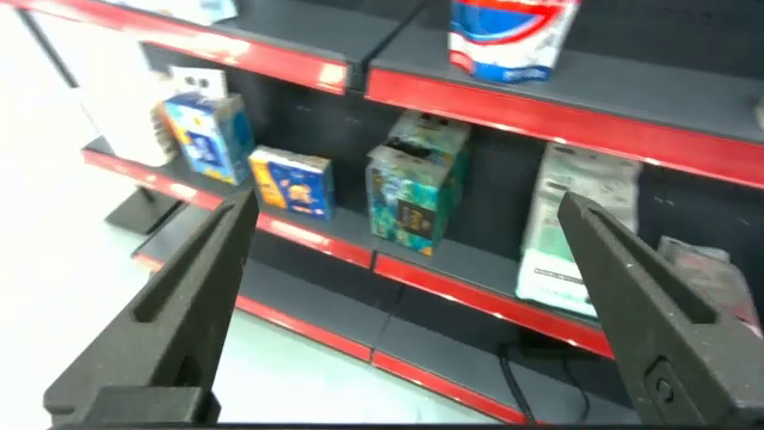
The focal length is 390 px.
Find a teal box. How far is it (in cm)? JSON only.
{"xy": [416, 183], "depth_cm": 64.2}
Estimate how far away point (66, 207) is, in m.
1.519
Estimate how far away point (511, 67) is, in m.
0.442
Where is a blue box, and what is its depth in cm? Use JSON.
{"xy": [201, 129], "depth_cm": 80.5}
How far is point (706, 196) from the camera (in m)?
0.725
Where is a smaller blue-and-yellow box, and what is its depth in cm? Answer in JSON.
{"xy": [290, 183], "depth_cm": 77.4}
